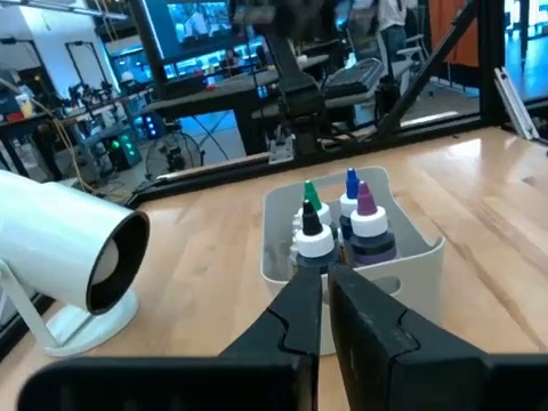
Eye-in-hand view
How much deeper does the point at <39, 160> sit in the image than the point at <276, 231>? I need it in millimeters. Number only. Answer: 3622
Tell me which of the point at <55, 39> and the point at <493, 232> sits nearer to the lens. Answer: point at <493, 232>
Verify: the point at <376, 377> has smaller depth from the camera than the point at <191, 266>. Answer: yes
distance from camera to the point at <131, 104>? I need it in millimeters. Number only. Answer: 4569
From the point at <376, 377>, how far is the point at <276, 231>? I need it in millimeters. Number only. Answer: 350
Kindly provide the distance between the point at <191, 266> and the point at <493, 232>. I need it in millimeters. Number only. Answer: 368
how far between the point at <131, 104> and the point at <39, 160>
I need it in millimeters. Number only. Answer: 1210
